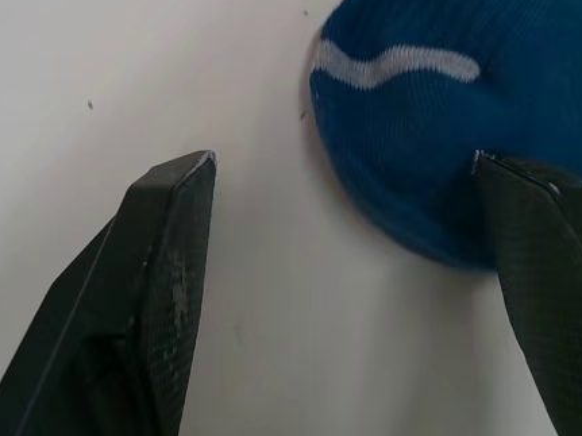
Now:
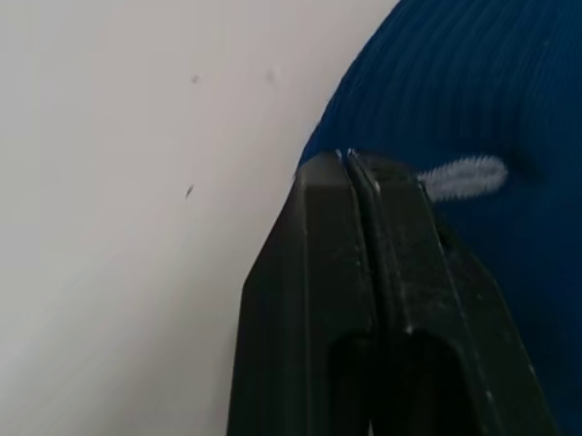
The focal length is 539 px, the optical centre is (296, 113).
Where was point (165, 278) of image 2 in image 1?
[295, 184]
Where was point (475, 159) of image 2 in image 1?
moved
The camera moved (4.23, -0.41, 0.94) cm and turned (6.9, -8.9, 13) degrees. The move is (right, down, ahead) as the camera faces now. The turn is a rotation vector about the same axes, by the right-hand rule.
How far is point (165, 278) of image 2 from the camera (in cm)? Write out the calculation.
Same point in image 1: (295, 184)
Lens distortion: small
Without the rotation = (295, 184) rotated by (-6.9, 8.9, -13) degrees = (404, 241)
Disparity in x = 404 - 165 = 239 px
Pixels from centre = 404 - 296 = 108 px
Depth = (focal length * move right - pixels from centre * move ahead) / disparity = (539 * 4.23 - 108 * 0.94) / 239 = (2279.97 - 101.52) / 239 = 2178.45 / 239 = 9.1 cm
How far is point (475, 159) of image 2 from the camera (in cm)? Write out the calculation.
Same point in image 1: it moved, so can't triangulate
Depth: about 10.3 cm
